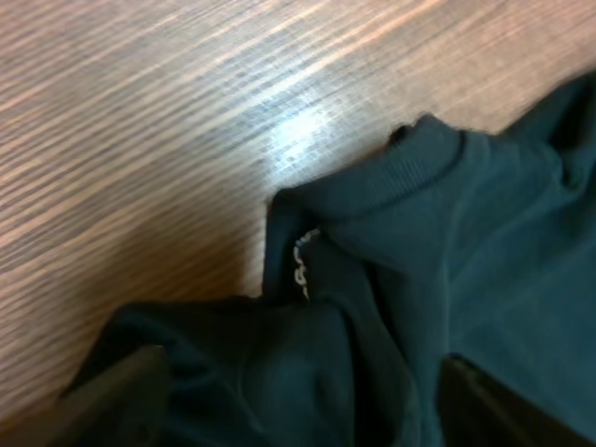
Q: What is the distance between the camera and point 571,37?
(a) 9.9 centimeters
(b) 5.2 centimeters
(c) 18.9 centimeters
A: c
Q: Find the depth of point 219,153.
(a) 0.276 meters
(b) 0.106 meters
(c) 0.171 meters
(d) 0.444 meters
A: c
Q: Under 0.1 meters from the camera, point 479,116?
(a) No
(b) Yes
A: a
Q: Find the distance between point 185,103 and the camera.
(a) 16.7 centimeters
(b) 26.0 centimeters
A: a
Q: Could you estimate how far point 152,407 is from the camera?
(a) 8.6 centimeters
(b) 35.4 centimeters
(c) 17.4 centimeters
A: a
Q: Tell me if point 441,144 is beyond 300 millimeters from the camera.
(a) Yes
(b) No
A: b
